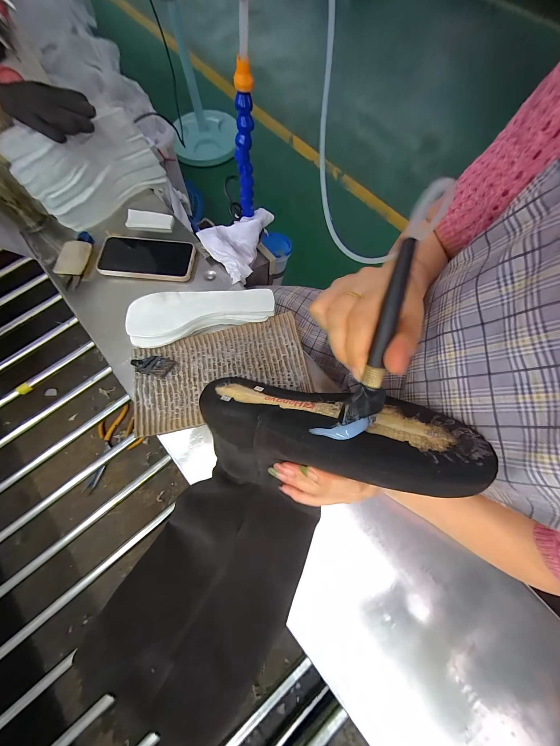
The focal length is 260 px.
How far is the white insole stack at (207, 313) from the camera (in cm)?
39.9
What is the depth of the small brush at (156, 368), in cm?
38.2
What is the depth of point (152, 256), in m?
0.441
